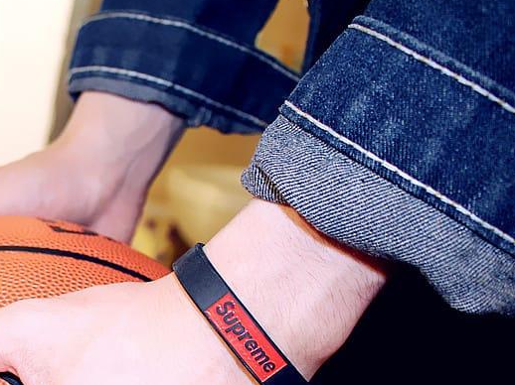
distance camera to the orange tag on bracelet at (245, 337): 40.4 cm
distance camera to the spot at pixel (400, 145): 38.2 cm
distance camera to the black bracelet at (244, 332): 40.4 cm
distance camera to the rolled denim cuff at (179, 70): 58.8 cm
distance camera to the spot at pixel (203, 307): 40.8 cm
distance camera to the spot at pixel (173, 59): 58.4 cm
